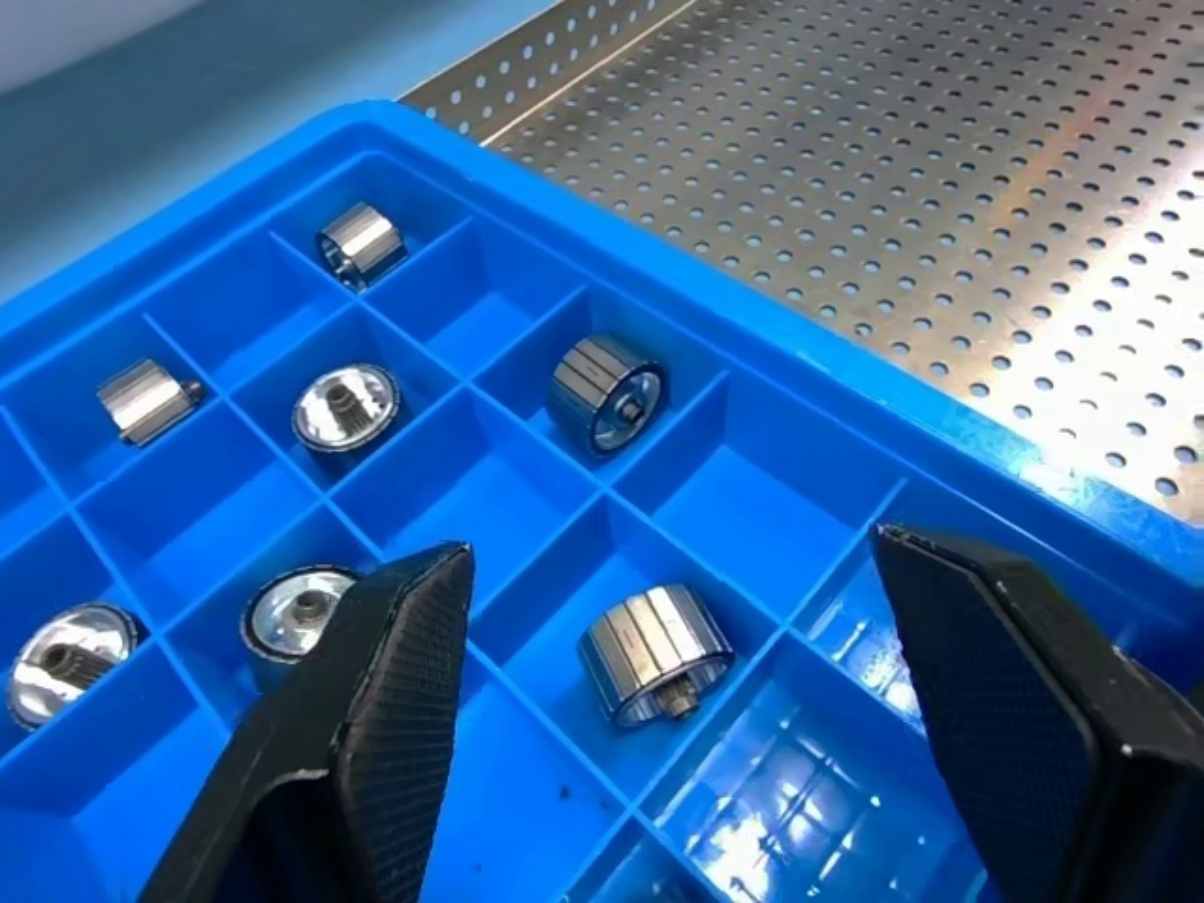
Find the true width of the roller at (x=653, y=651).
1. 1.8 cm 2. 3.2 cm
2
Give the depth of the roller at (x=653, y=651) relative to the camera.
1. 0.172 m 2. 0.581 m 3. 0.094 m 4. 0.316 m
1
